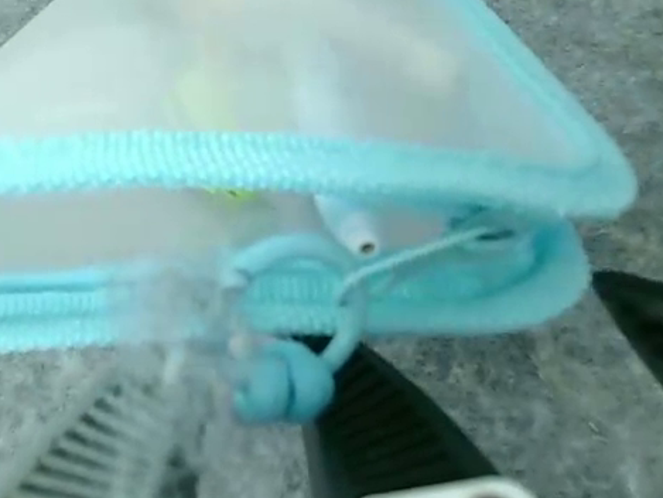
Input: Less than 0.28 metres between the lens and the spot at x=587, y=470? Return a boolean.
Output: true
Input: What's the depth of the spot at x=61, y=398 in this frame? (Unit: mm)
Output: 212 millimetres
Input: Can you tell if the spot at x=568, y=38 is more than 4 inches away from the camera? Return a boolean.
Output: true
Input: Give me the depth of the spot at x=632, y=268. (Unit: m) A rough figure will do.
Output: 0.21 metres
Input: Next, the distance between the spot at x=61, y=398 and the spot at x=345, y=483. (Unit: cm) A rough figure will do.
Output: 15 centimetres
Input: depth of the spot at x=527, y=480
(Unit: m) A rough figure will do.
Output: 0.20 metres
